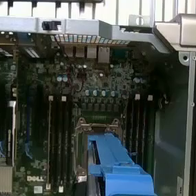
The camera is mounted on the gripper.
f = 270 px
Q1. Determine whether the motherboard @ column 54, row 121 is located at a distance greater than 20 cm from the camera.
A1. Yes.

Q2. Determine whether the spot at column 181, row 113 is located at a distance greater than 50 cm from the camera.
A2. No.

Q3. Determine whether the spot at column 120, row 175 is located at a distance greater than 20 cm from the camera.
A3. No.

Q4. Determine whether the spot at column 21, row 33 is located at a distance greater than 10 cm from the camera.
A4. Yes.

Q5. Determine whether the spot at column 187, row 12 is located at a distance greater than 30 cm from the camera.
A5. Yes.

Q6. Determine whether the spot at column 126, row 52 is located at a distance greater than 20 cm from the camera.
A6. Yes.

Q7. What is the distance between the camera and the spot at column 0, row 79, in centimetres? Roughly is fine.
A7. Approx. 43 cm.

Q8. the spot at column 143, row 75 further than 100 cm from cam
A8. No.

